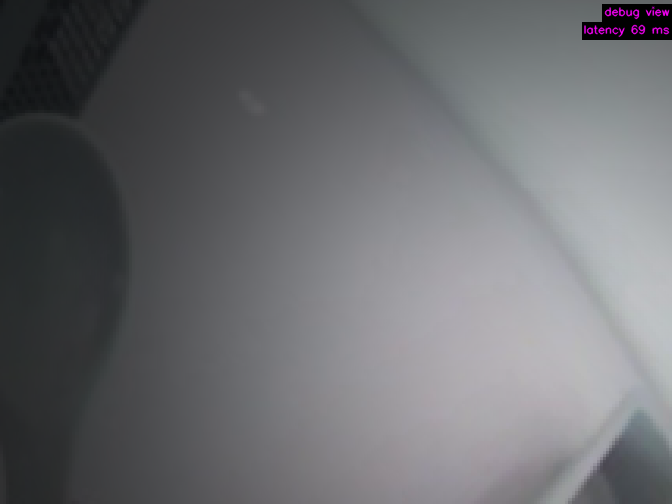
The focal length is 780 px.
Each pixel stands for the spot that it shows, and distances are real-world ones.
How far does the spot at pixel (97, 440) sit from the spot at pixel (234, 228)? Best guess: 15.7 cm.
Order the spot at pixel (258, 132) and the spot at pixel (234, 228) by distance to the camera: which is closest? The spot at pixel (234, 228) sits closer.
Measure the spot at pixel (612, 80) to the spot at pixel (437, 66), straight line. approx 16.8 cm
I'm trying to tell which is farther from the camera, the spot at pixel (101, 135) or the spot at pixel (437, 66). It would be the spot at pixel (437, 66).
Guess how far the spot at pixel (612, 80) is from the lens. Around 64.1 cm.
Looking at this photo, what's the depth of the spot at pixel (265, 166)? The depth is 45.7 cm.
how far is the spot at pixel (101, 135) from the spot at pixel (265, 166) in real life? Around 10.8 cm, point to point.
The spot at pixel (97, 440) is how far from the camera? 27.2 cm from the camera.
